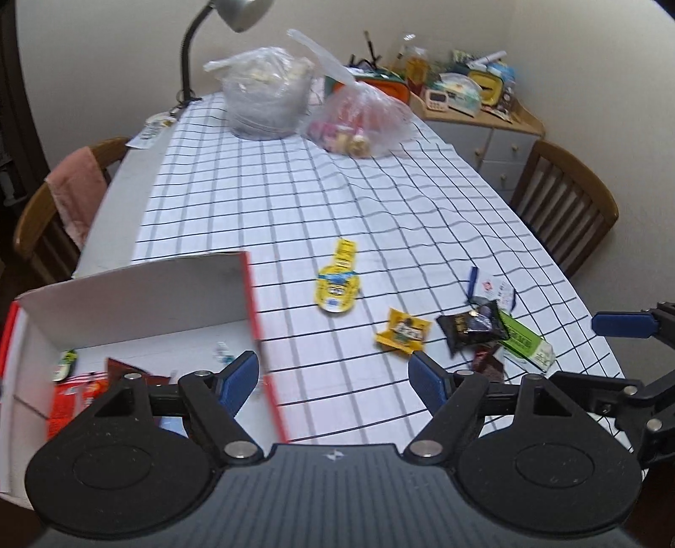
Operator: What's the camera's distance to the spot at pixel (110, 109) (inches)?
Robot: 28.3 in or so.
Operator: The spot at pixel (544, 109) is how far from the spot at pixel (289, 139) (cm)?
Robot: About 99.5 cm apart.
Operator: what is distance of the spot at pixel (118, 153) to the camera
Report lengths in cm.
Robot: It's about 63.2 cm away.
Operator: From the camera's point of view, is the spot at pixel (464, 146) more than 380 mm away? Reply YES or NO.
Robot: YES
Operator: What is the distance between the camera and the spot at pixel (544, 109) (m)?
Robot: 0.875 m from the camera.
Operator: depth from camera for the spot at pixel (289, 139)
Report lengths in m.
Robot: 0.638 m from the camera.
